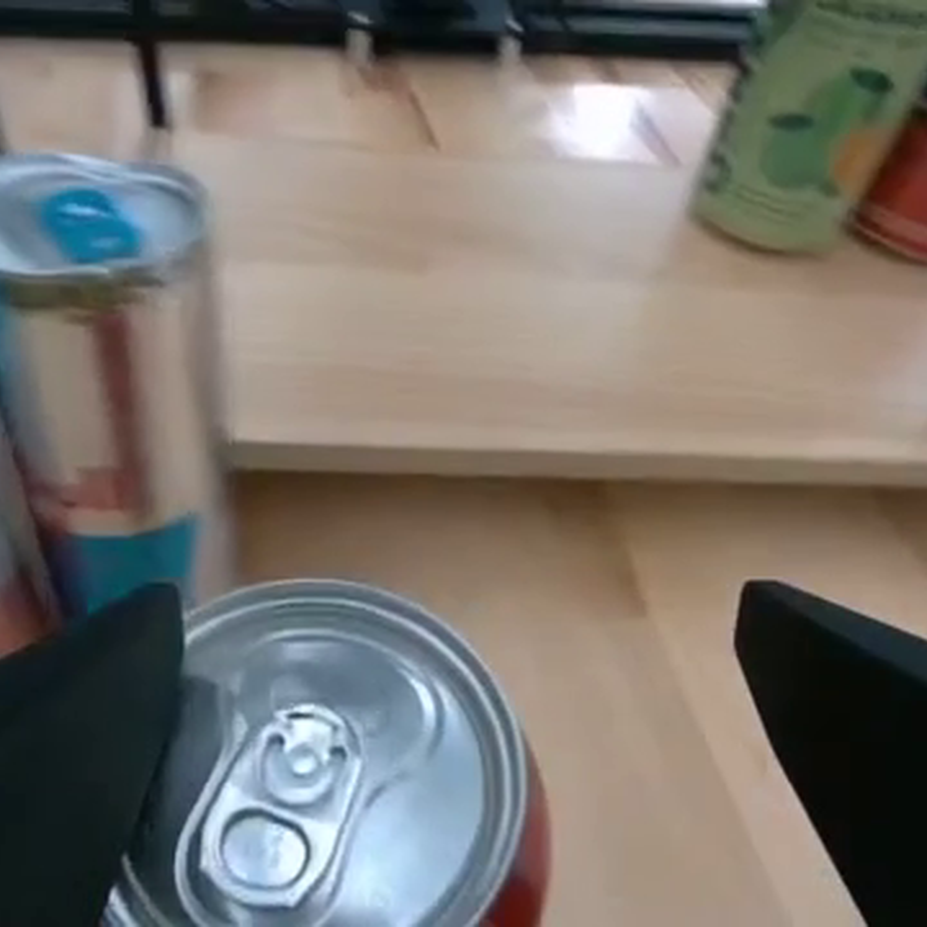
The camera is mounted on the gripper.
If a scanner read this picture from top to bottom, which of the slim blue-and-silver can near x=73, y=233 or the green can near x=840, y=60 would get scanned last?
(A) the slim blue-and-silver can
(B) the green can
A
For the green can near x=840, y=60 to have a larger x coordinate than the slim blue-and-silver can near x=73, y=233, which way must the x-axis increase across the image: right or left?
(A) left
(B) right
B
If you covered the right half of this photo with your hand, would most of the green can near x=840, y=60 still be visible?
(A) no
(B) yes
A
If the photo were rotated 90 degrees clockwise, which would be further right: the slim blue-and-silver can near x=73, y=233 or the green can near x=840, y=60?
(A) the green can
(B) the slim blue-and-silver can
A
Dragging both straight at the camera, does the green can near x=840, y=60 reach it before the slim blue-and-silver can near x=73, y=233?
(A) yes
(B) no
B
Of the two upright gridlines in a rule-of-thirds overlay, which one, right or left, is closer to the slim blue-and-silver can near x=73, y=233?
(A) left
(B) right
A
